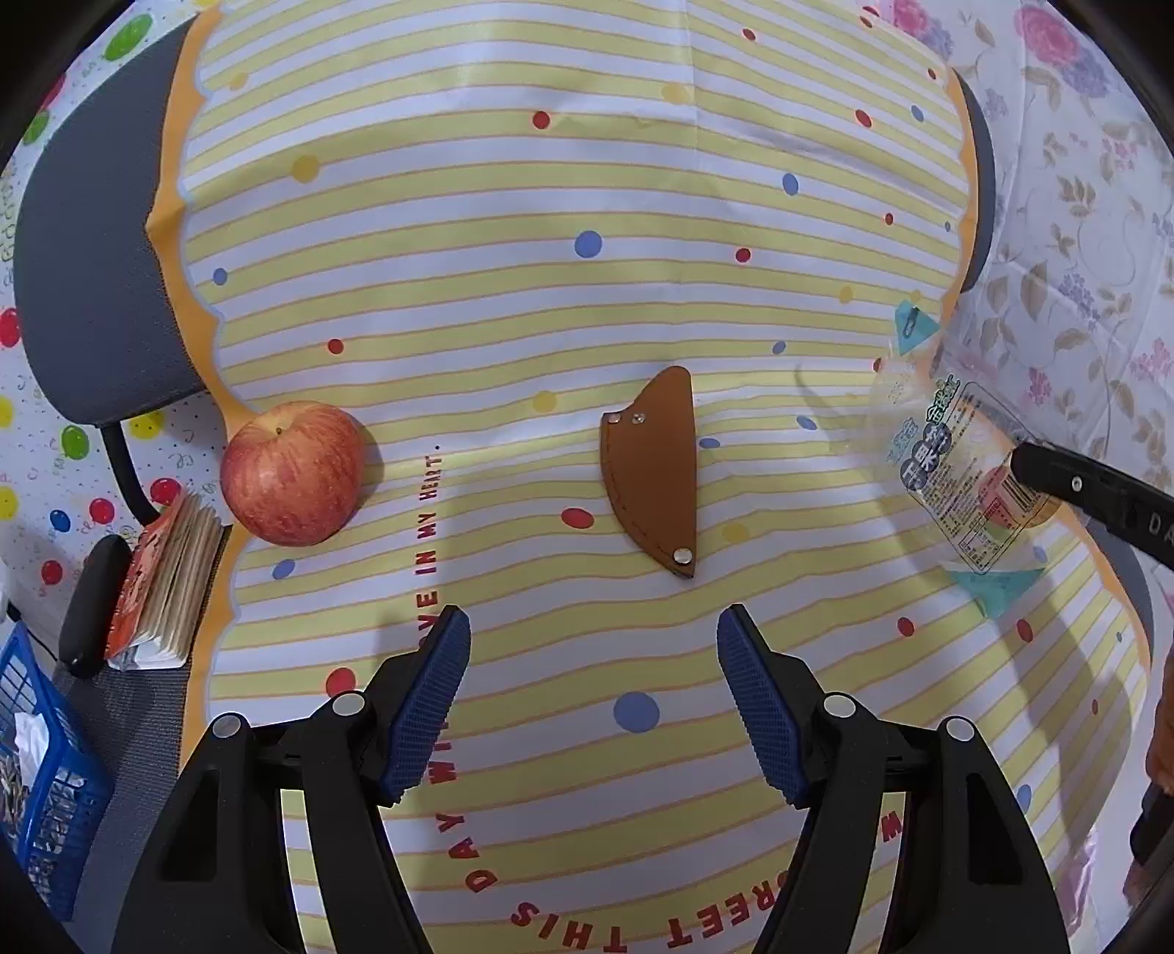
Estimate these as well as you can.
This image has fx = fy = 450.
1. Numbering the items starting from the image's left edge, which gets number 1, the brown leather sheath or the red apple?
the red apple
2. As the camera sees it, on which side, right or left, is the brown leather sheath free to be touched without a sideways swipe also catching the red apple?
right
